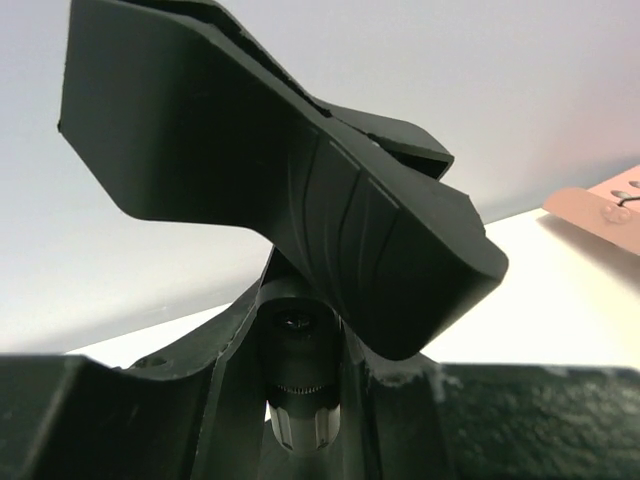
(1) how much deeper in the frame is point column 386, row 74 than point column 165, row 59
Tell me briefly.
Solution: Approximately 7.0 inches.
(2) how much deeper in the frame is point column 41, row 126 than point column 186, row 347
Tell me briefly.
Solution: Approximately 3.7 inches.
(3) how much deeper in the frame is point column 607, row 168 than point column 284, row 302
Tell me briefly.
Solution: Approximately 15.6 inches.
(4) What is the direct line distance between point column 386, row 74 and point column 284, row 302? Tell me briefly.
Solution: Roughly 7.5 inches.
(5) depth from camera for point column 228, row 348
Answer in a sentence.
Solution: It's about 3.3 inches away.
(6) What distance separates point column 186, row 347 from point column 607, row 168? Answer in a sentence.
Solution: I'd say 23.1 inches.
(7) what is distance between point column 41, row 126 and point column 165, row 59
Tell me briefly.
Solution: Somewhere around 6.0 inches.
